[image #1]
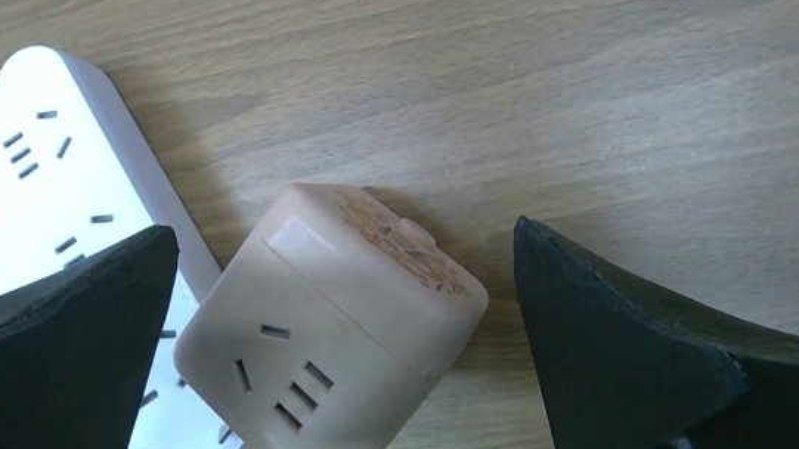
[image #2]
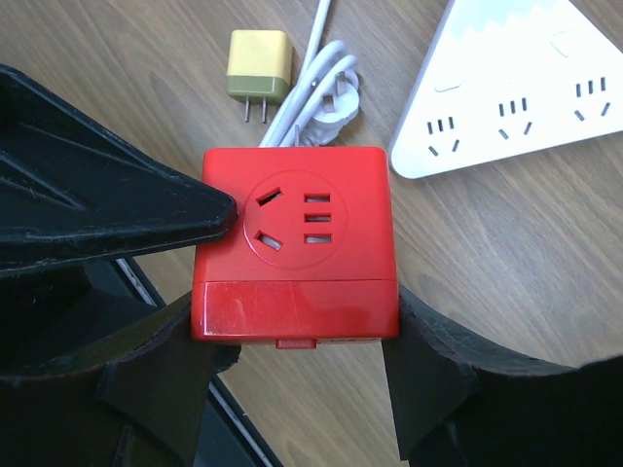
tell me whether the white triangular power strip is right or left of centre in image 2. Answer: right
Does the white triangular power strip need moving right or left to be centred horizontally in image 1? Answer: right
